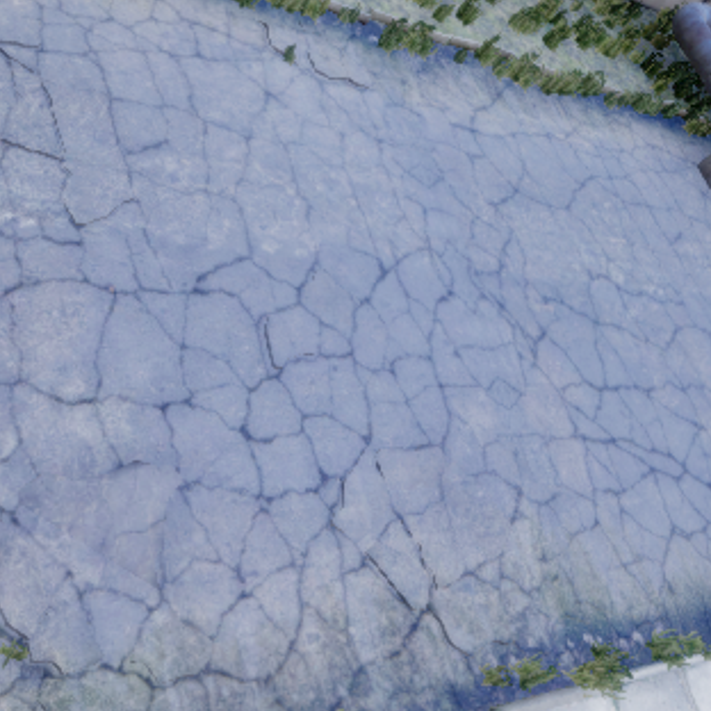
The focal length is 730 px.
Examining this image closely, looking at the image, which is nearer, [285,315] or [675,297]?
[285,315]

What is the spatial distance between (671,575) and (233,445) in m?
5.21

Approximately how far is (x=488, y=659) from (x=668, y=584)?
278 centimetres

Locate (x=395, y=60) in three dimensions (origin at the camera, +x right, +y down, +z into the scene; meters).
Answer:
(0.54, -4.34, 10.47)

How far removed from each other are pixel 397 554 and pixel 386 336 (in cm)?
229

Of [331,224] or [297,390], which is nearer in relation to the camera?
[297,390]

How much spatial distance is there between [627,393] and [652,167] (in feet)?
18.2

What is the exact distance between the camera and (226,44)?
863 centimetres

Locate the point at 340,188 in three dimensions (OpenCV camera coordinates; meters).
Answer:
(-0.21, -2.00, 8.51)

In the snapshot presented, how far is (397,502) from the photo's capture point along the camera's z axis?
690cm

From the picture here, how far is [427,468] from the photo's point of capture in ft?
23.7

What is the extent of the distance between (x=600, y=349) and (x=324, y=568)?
5.26 metres

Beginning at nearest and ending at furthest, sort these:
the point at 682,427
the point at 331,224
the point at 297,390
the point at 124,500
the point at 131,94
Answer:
the point at 124,500, the point at 297,390, the point at 131,94, the point at 331,224, the point at 682,427

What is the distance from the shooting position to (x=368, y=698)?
19.3ft

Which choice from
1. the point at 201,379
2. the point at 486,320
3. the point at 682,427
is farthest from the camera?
the point at 682,427

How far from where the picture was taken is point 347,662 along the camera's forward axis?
5.93 m

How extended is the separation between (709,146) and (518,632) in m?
11.9

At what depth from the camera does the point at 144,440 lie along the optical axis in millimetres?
5805

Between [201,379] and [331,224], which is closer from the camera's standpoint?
[201,379]

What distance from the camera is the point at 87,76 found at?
23.6ft

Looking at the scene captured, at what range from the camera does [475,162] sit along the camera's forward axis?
1029 centimetres

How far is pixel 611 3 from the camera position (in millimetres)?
15513

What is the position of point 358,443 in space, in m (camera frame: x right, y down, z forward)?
(0.00, 0.80, 6.96)
